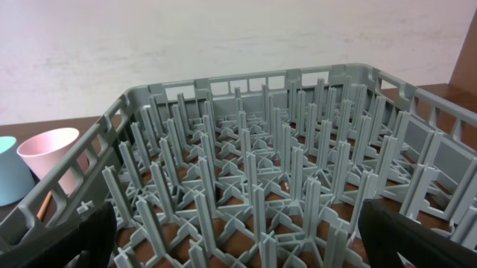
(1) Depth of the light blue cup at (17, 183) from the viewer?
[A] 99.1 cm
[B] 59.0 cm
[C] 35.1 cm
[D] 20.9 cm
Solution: [C]
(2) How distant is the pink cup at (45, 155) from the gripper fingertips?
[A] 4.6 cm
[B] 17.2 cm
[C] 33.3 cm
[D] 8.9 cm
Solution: [C]
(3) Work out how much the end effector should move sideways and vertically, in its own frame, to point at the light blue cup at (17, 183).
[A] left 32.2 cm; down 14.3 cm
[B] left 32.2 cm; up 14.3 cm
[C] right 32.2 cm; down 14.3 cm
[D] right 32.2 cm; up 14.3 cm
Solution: [A]
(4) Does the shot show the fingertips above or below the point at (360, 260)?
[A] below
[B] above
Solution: [B]
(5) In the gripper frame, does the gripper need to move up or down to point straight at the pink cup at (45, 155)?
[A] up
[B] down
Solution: [B]
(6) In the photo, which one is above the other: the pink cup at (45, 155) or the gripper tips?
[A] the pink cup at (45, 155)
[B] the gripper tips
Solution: [A]
